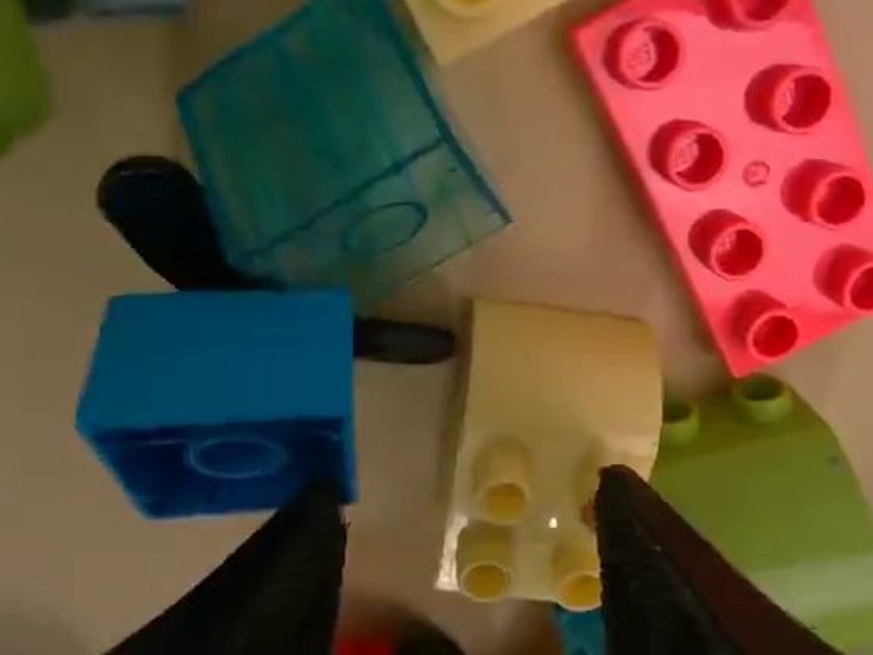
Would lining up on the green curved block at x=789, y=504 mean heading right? Yep.
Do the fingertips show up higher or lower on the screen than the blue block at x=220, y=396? Lower.
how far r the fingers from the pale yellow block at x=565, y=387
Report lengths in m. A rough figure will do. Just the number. 0.02
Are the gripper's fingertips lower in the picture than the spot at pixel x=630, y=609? Nope.
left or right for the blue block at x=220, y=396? left
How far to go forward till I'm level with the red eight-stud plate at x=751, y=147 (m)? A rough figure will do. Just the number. 0.02
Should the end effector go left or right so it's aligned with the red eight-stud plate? right
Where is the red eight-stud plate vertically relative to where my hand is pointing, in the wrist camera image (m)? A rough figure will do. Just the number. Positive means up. 0.05
